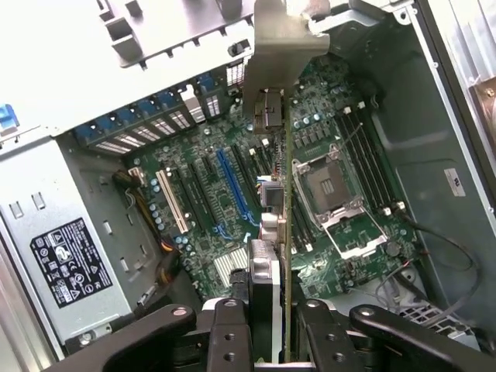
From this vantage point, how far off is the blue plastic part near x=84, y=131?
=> 28.3 centimetres
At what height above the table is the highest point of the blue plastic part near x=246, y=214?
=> 3.6 centimetres
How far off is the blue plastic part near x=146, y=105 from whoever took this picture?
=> 28.3 centimetres
